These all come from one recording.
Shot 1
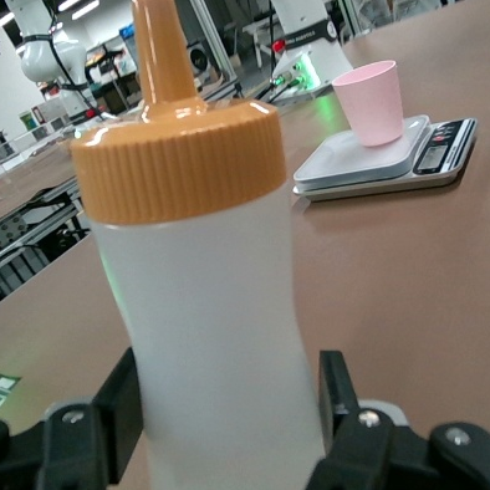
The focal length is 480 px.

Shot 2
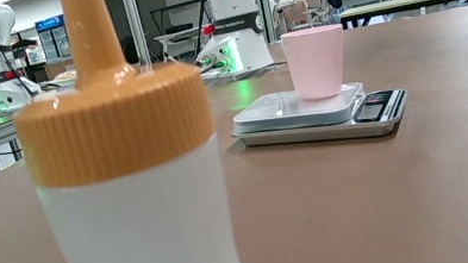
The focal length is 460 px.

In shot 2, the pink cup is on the right.
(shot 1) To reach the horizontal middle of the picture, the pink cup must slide left.
